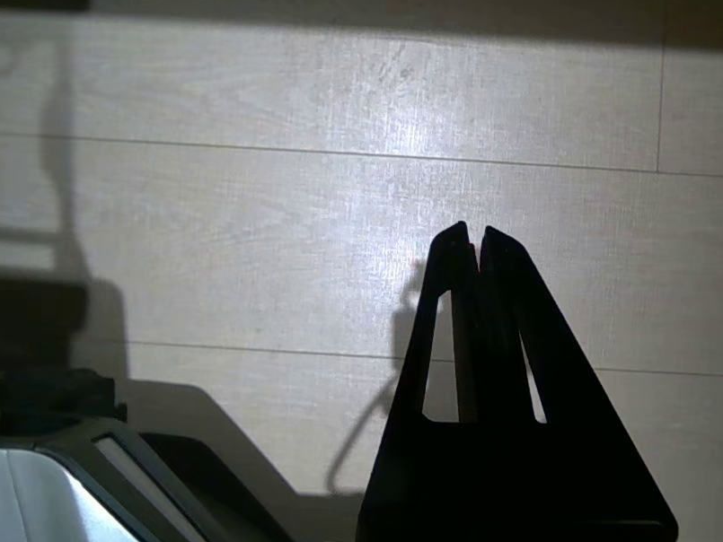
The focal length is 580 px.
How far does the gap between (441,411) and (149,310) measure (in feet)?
0.984

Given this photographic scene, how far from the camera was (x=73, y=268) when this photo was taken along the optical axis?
1.945 feet

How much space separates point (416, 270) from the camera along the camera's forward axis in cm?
56.0

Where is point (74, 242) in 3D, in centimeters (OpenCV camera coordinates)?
(-27.6, -2.8, 59.3)

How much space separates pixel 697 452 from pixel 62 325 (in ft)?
2.075

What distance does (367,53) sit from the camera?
560 mm

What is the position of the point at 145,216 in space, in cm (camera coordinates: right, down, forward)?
(-20.7, -5.3, 58.5)

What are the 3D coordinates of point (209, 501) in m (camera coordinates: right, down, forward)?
(-0.144, 0.222, 0.576)

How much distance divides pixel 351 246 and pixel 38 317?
1.024ft

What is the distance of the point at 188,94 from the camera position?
57.9 cm

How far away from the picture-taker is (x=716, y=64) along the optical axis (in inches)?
20.61

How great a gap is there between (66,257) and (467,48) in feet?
1.444

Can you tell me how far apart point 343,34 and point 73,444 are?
1.373 ft

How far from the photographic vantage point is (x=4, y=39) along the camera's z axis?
1.962ft

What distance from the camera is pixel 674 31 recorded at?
52.8 cm

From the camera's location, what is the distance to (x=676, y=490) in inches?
21.00

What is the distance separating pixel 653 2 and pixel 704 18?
0.053 metres

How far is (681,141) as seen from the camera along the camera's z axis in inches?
20.78
